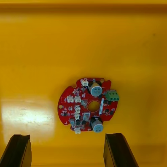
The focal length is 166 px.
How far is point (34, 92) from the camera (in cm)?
24.5
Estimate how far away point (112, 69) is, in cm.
23.5
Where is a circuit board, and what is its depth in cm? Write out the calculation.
Position in the image: (88, 104)
Edge pixels: (71, 126), (105, 81)
Apparent size = sqrt((105 - 71)^2 + (126 - 81)^2) = 56 px
Real size: about 8.6 cm
Depth = focal length * real size / apparent size = 166 * 8.6 / 56 = 25.5 cm
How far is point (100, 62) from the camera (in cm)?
23.1
